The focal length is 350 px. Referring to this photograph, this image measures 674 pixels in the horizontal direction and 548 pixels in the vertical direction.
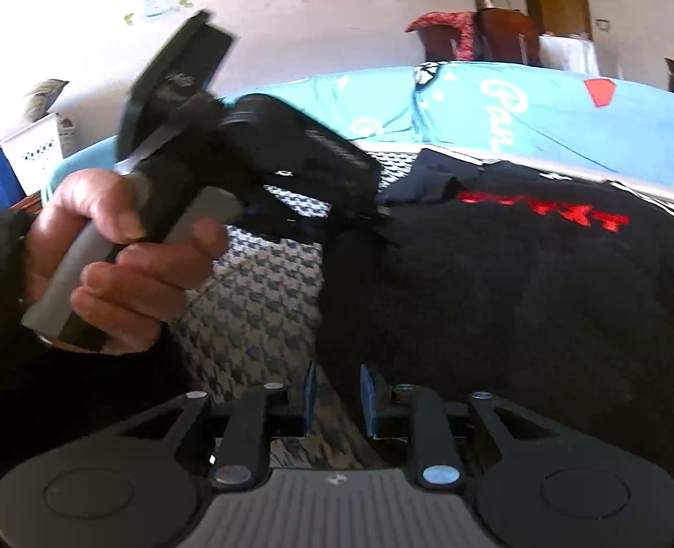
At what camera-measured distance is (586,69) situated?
1296 mm

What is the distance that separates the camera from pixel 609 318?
19.7 centimetres

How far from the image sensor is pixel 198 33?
0.148m

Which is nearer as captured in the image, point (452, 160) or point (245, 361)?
point (245, 361)

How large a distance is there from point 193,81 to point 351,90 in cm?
63.2

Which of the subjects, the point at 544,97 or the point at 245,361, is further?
the point at 544,97

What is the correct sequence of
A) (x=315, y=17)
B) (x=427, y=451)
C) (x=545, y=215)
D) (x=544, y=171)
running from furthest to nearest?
(x=315, y=17)
(x=544, y=171)
(x=545, y=215)
(x=427, y=451)

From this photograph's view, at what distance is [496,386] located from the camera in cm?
18.2

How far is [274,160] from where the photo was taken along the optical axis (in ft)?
0.560

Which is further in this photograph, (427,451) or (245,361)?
(245,361)

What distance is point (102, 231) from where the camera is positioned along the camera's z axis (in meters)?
0.137

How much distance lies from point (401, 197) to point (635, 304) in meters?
0.291

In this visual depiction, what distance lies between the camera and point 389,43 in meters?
1.715

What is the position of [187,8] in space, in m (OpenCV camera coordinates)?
(-0.651, -1.175, 1.127)

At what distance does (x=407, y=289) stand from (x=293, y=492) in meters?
0.232

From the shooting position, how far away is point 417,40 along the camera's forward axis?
5.907 ft

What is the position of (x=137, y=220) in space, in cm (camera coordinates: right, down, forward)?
(-9.3, -2.5, 14.5)

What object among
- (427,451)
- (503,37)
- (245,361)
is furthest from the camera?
(503,37)

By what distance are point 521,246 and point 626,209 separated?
0.180 meters

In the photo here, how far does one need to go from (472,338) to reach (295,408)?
0.536 feet

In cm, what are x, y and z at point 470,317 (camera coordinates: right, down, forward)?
(9.3, 3.0, 23.5)

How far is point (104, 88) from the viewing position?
1082 millimetres

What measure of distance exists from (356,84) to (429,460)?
0.770 m
